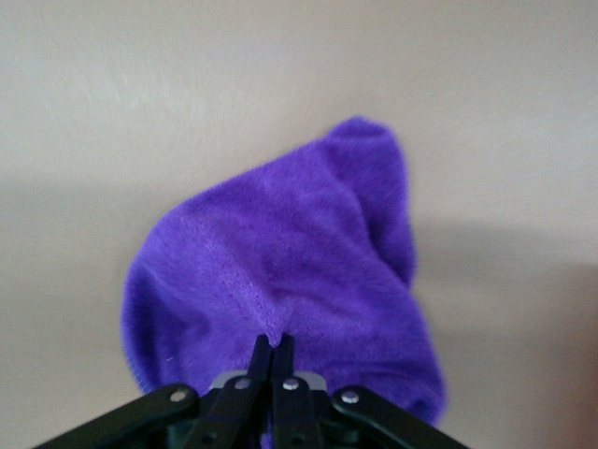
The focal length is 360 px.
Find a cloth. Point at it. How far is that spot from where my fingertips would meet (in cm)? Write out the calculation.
Where the fingertips would meet: pixel (277, 357), depth ≈ 16.4 cm
Cloth: pixel (297, 248), depth ≈ 18.6 cm
Ahead = object depth - fingertip depth = 18.6 - 16.4 = 2.2 cm
Right of the fingertips ≈ 0.9 cm
Down from the fingertips ≈ -4.8 cm
Distance = √(ahead² + right² + down²) = √(2.2² + 0.9² + (-4.8)²) = 5.4 cm
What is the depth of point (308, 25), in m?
0.188
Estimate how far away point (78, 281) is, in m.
0.213
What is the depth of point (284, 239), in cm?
18.6
